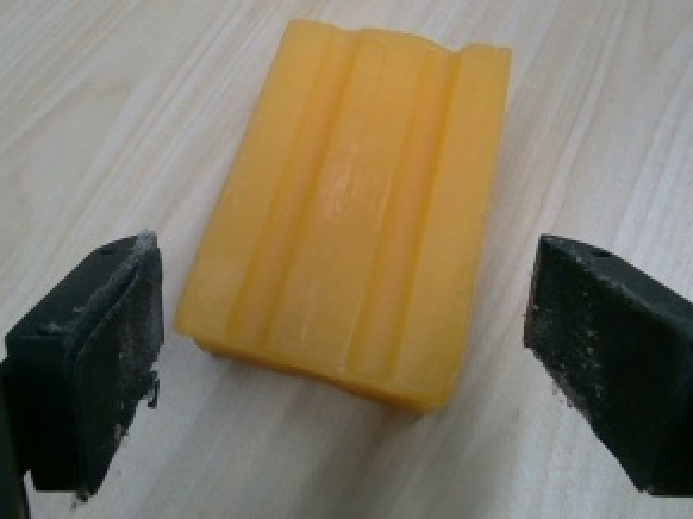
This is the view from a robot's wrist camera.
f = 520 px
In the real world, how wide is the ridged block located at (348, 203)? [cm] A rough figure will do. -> About 7 centimeters.
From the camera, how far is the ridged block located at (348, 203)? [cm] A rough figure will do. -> Around 14 centimeters.
